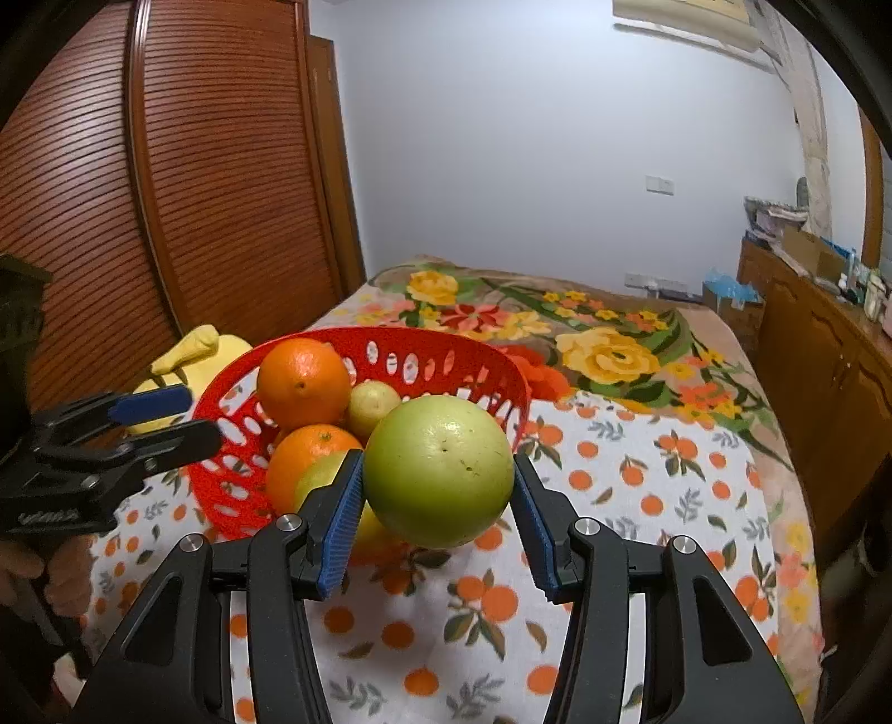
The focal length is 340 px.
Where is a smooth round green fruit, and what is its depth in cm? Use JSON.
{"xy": [438, 468], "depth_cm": 8.7}
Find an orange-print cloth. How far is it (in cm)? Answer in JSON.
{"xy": [435, 634], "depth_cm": 16.7}
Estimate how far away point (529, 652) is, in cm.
14.9
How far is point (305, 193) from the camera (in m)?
1.08
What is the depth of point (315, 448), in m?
0.20
